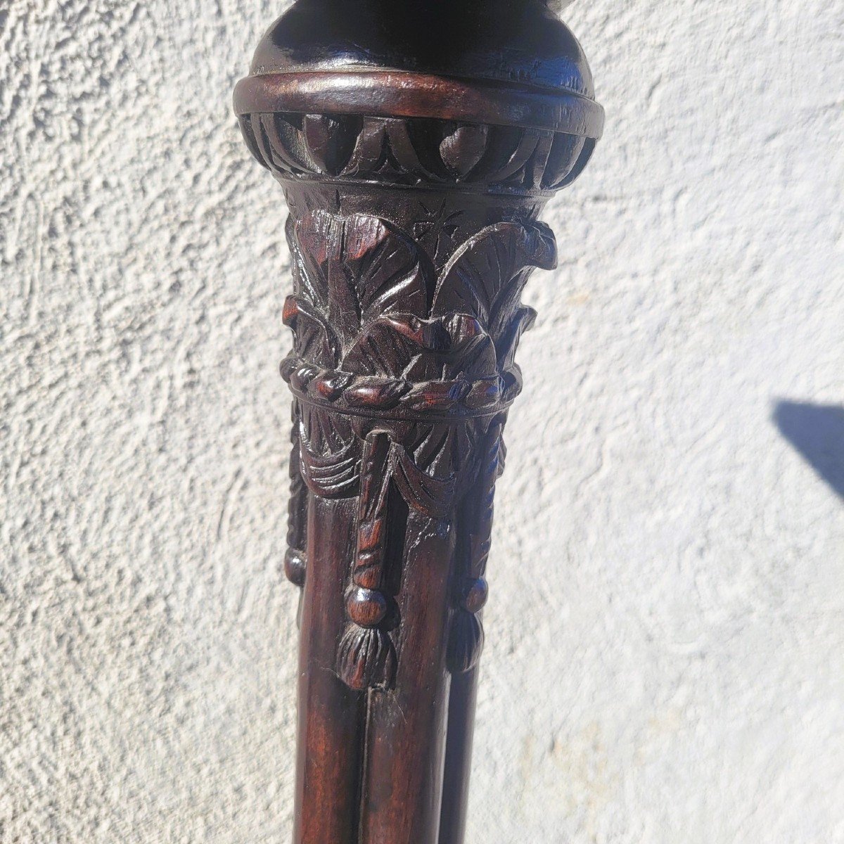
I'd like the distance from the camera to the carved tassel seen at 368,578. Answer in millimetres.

around 352 mm

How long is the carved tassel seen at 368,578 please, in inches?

around 3.0 in

